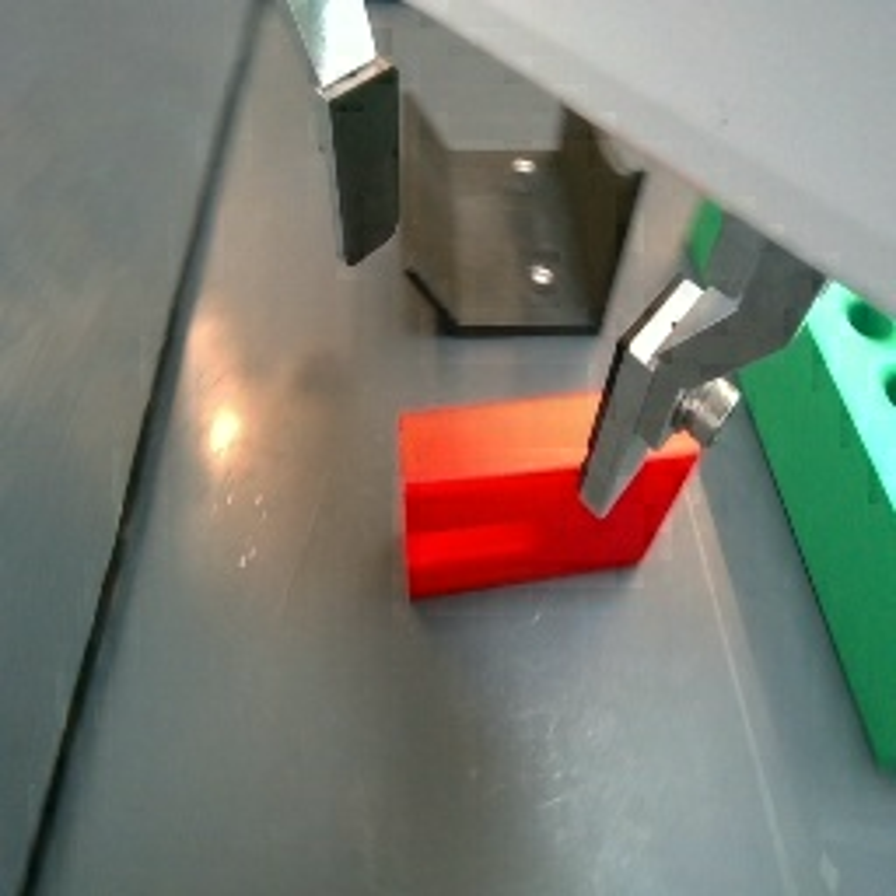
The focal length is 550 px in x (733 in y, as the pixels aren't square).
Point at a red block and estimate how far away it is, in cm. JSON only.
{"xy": [491, 491], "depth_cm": 18.2}
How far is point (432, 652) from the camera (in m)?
0.216
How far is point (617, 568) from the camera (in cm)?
23.4
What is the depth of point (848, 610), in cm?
21.3
